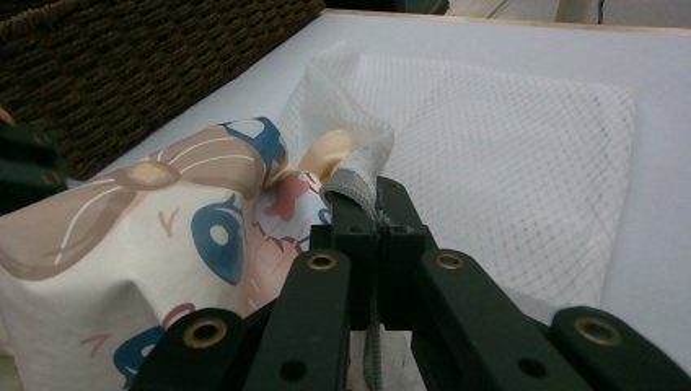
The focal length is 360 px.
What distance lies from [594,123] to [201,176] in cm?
25.7

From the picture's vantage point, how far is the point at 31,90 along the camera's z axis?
0.860 ft

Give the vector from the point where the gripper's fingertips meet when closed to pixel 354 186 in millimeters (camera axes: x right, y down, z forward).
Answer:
(-6, -9, -9)

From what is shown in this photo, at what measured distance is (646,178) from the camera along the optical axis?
0.202 m

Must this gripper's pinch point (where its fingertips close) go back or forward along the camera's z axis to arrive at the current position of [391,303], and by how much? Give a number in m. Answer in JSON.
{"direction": "back", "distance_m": 0.030}

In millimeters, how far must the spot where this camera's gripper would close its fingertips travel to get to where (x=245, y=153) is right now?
46

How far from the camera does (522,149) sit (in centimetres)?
23.7

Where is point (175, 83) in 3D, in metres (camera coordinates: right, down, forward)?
(-0.165, -0.108, 0.343)

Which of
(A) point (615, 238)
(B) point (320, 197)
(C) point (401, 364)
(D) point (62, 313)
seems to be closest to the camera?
(D) point (62, 313)

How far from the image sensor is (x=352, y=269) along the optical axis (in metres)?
0.082

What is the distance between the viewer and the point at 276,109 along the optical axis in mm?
331

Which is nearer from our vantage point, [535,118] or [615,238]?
[615,238]

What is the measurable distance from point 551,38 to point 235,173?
0.348m

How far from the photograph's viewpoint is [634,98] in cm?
25.0

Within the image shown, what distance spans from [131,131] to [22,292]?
292 millimetres

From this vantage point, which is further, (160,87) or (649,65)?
(160,87)

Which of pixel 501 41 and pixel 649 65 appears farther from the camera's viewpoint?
pixel 501 41

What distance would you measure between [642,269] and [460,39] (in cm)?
27.7

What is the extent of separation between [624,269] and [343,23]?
1.333ft

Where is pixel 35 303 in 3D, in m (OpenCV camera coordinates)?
(-0.067, 0.023, 0.076)

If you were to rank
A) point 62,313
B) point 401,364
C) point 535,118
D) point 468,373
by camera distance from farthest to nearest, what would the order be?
point 535,118
point 401,364
point 62,313
point 468,373

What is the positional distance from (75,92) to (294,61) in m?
0.209

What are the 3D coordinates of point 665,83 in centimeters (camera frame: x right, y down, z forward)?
(23.2, -8.0, 25.4)

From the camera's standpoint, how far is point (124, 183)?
93 millimetres

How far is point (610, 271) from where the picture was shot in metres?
0.170

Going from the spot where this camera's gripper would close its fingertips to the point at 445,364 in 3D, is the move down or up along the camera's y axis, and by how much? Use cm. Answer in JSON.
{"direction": "down", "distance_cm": 2.4}

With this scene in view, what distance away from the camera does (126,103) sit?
314 millimetres
